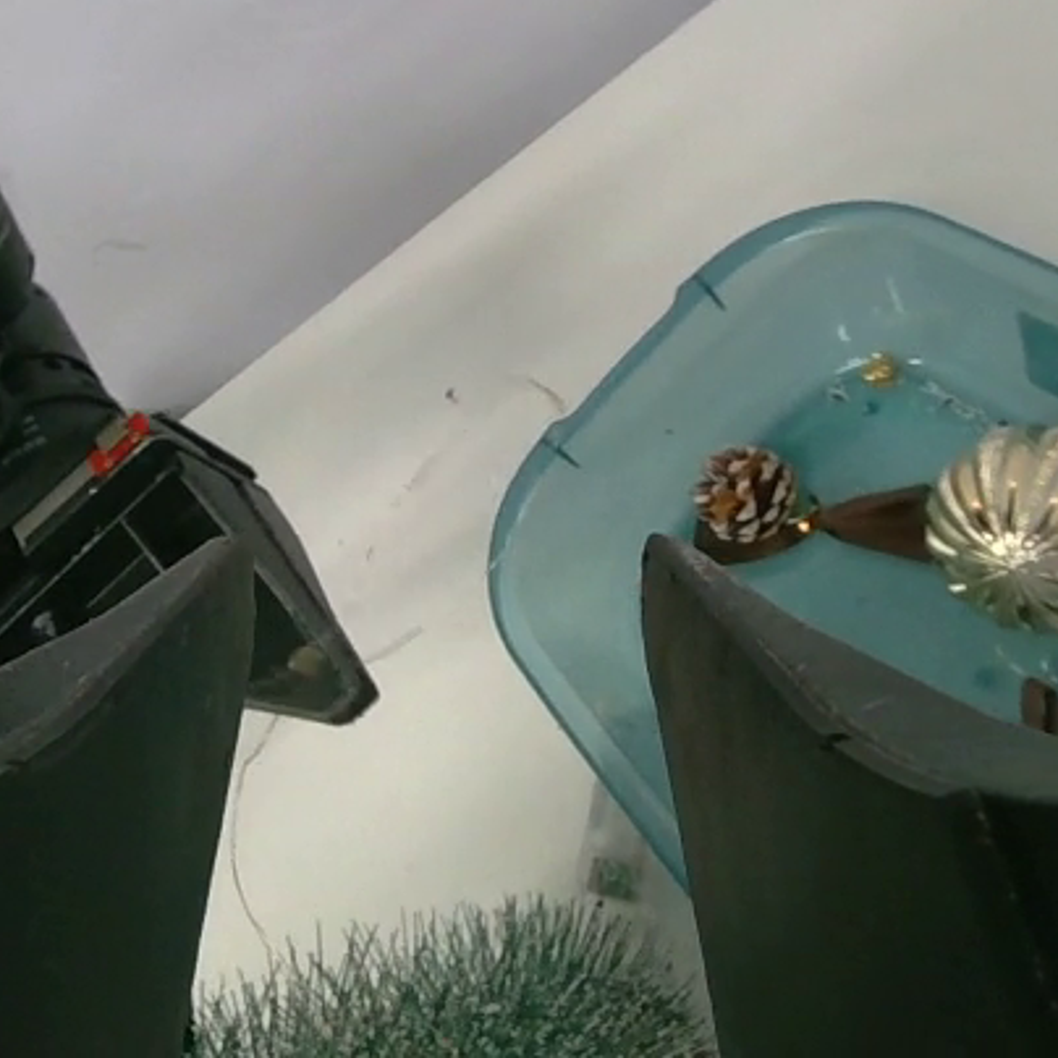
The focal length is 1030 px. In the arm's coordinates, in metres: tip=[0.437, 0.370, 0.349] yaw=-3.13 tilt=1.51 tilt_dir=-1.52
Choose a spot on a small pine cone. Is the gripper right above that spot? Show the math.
Small pine cone: at (747, 493)
Going straight down, the gripper lands at: (929, 904)
Gap right in the image: about -0.026 m
Gap up in the image: about 0.164 m
Image right, in the arm's axes = (cos(yaw), sin(yaw)) = (cos(-3.13), sin(-3.13)) = (-1.000, -0.012)
Image up, in the arm's axes = (-sin(yaw), cos(yaw)) = (0.012, -1.000)
Move = gap right * image right + gap up * image up = -0.026 * (-1.000, -0.012) + 0.164 * (0.012, -1.000) = (0.028, -0.164) m
Goal = tip + move = (0.437, 0.370) + (0.028, -0.164) = (0.465, 0.206) m
Length of the move = sqrt(0.028^2 + (-0.164)^2) = 0.166 m
Lined up (within 0.02 m)? 0.166 >= 0.02, so no
